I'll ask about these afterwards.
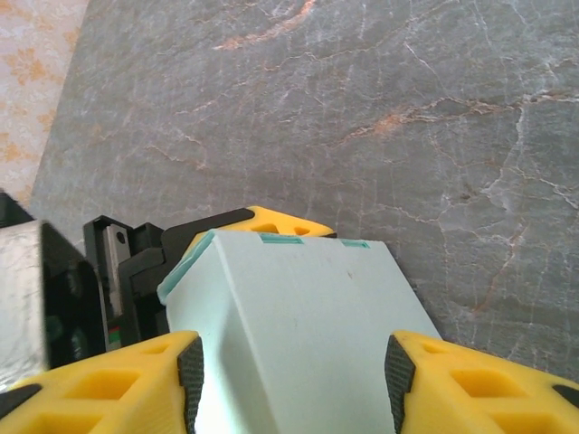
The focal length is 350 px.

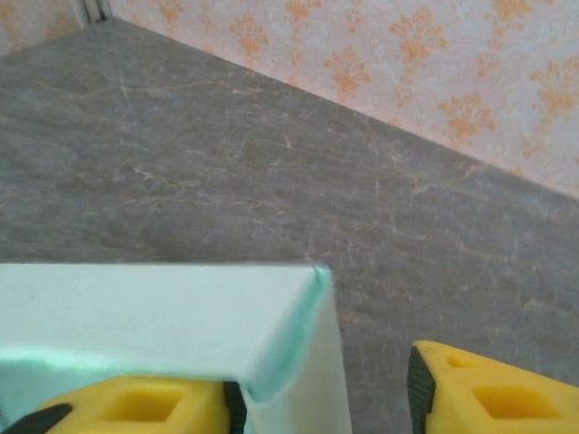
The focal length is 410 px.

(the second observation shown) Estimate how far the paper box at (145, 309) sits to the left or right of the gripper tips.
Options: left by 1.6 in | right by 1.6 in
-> left by 1.6 in
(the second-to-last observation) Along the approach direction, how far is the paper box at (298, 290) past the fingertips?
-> 1.0 in.
